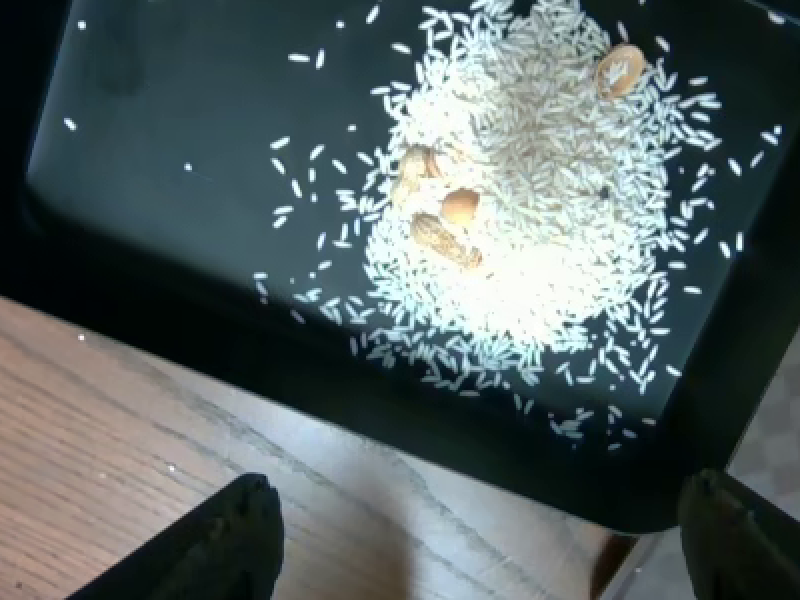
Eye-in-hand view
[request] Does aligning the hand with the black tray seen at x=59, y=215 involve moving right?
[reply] no
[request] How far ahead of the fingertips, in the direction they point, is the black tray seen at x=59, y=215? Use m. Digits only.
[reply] 0.147
